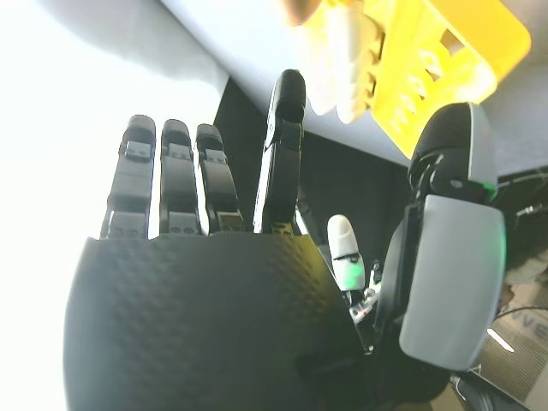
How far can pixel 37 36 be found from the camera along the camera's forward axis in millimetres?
286

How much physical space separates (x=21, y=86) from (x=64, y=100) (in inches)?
1.87

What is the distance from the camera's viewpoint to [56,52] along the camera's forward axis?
0.309 metres

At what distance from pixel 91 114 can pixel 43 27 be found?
110 millimetres

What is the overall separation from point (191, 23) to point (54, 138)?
0.270 metres

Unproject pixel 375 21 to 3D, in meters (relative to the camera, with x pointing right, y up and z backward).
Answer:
(0.083, 0.161, -0.221)

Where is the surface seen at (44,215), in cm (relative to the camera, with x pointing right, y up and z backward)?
(-31.5, -0.3, -35.6)

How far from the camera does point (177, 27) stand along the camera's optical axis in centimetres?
44.0

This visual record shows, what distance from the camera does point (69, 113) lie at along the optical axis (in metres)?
0.348

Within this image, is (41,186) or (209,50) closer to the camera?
(41,186)

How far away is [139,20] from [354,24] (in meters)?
0.331

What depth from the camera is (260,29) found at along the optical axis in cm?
36.1

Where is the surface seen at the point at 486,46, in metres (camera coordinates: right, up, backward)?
(0.118, 0.094, -0.145)

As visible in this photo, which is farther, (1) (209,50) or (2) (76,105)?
(1) (209,50)

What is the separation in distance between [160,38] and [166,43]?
0.014 metres

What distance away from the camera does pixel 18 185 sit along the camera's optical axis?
32.1 centimetres

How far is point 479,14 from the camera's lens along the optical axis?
0.478 ft

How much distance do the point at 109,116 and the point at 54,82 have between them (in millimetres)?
84

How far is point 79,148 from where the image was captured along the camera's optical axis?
14.71 inches

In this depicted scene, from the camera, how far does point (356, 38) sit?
23.0 cm

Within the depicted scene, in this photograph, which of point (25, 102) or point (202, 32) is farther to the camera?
point (202, 32)
